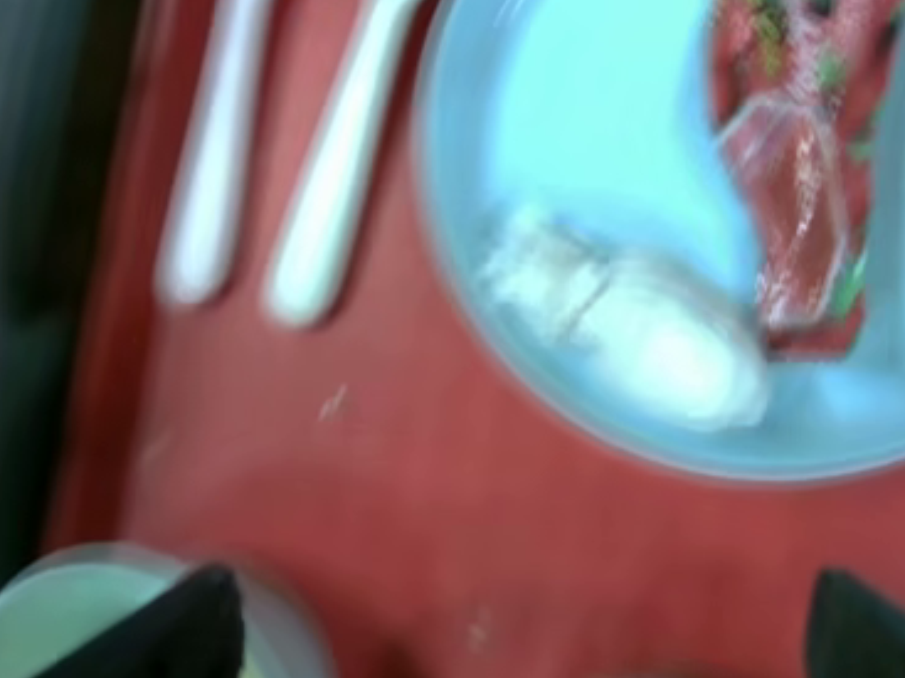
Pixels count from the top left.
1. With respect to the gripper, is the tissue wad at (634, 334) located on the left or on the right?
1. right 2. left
1
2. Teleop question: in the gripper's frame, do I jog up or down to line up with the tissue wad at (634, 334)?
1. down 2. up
1
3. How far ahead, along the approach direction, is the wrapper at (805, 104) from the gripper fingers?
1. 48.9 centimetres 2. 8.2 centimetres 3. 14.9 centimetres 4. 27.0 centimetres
3
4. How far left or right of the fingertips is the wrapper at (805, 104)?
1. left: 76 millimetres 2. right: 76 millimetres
2
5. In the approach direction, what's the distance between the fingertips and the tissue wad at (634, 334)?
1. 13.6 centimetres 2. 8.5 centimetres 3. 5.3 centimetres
1
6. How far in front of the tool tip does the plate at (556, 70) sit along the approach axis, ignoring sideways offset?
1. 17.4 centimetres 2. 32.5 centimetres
1
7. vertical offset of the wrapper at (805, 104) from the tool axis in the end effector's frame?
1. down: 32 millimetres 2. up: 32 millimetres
2
